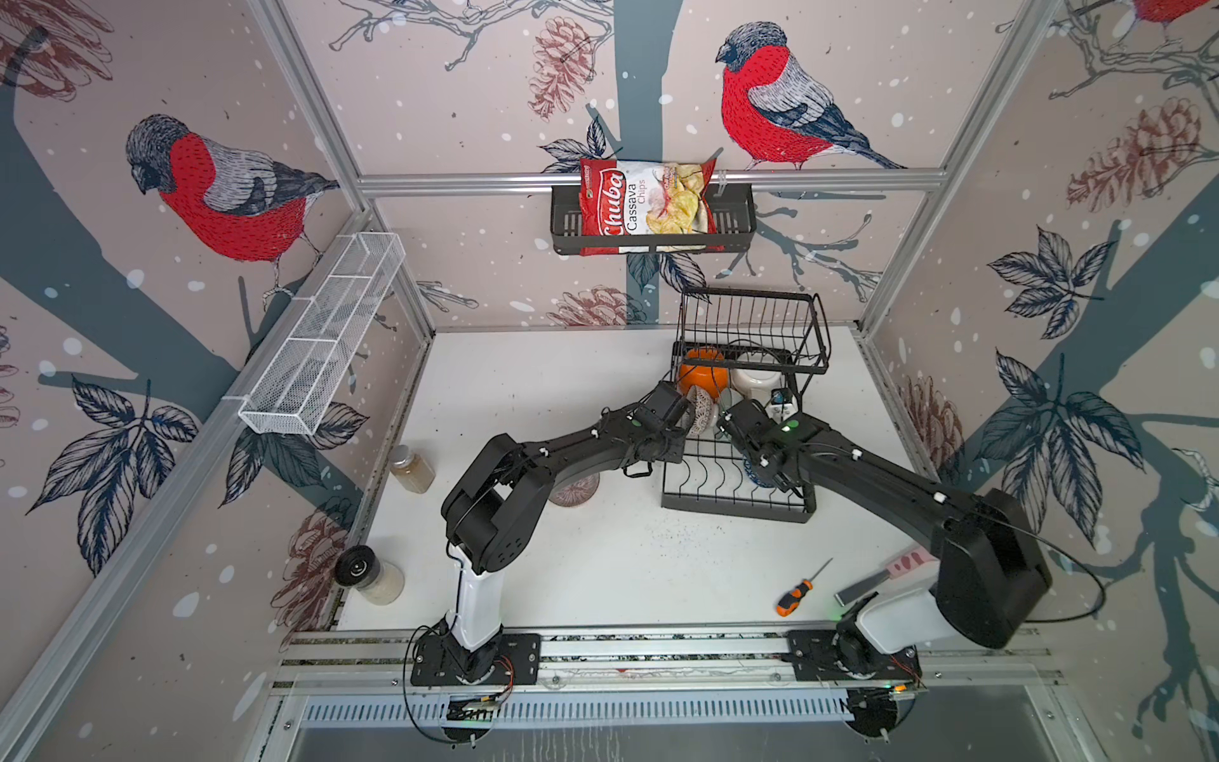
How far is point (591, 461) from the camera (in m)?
0.592
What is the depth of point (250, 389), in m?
0.654
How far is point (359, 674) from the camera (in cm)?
74.0
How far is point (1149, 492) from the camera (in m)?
0.595
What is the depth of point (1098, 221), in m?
0.645
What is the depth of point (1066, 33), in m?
0.697
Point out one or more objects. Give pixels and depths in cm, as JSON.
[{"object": "glass jar with amber contents", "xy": [409, 468], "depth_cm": 88.2}, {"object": "aluminium frame corner post", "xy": [269, 16], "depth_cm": 71.4}, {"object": "orange handled screwdriver", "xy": [790, 602], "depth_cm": 79.0}, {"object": "black round lid", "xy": [357, 557], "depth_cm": 74.2}, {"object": "red cassava chips bag", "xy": [616, 196], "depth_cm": 88.2}]
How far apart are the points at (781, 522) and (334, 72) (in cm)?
114.7
